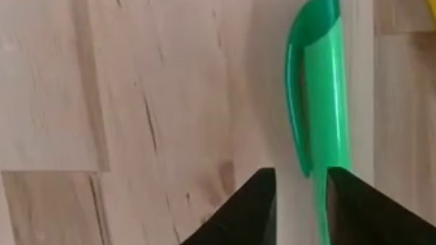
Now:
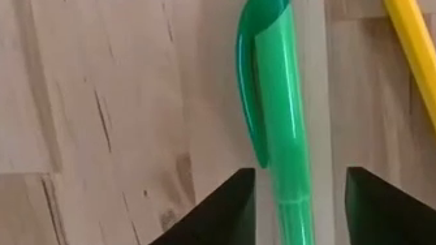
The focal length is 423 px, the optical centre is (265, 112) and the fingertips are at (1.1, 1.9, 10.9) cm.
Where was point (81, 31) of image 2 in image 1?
[134, 37]
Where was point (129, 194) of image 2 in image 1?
[172, 196]
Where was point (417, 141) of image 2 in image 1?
out of view
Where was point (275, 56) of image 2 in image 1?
[323, 67]
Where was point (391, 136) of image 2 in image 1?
[434, 149]
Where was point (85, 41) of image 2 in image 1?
[137, 46]
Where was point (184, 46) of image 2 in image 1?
[232, 53]
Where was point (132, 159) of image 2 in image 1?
[176, 162]
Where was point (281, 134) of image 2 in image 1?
[325, 145]
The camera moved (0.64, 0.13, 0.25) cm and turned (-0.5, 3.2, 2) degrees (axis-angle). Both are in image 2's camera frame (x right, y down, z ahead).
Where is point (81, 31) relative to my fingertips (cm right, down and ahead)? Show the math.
In image 1: (134, 37)
Lens distortion: small
Corrected for the turn = (134, 37) rotated by (0.5, -3.2, -2) degrees = (105, 37)
Parallax in x = 105 - 81 = 24 px
Pixels from centre = 105 - 265 = -160 px
Depth = (focal length · move right - pixels from centre · move ahead) / parallax = (423 · 0.64 - (-160) · 0.25) / 24 = (270.72 - (-40)) / 24 = 310.72 / 24 = 12.9 cm
Right of the camera = (x - centre x) · depth / focal length = (81 - 265) · 12.9 / 423 = -5.6 cm
Down from the camera = (y - centre y) · depth / focal length = (31 - 112) · 12.9 / 423 = -2.5 cm
From the fingertips = (right, down, depth) - fingertips = (-5.6, -2.5, 12.9) - (1.1, 1.9, 10.9) = (-6.7, -4.4, 2.0) cm
Between the fingers? no
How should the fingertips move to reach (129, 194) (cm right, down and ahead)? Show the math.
In image 1: (172, 196)
Lens distortion: small
Corrected for the turn = (172, 196) rotated by (0.5, -3.2, -2) degrees = (150, 197)
Parallax in x = 150 - 129 = 21 px
Pixels from centre = 150 - 265 = -115 px
Depth = (focal length · move right - pixels from centre · move ahead) / parallax = (423 · 0.64 - (-115) · 0.25) / 21 = (270.72 - (-28.75)) / 21 = 299.47 / 21 = 14.3 cm
Right of the camera = (x - centre x) · depth / focal length = (129 - 265) · 14.3 / 423 = -4.6 cm
Down from the camera = (y - centre y) · depth / focal length = (194 - 112) · 14.3 / 423 = 2.8 cm
From the fingertips = (right, down, depth) - fingertips = (-4.6, 2.8, 14.3) - (1.1, 1.9, 10.9) = (-5.7, 0.9, 3.4) cm
Between the fingers? no
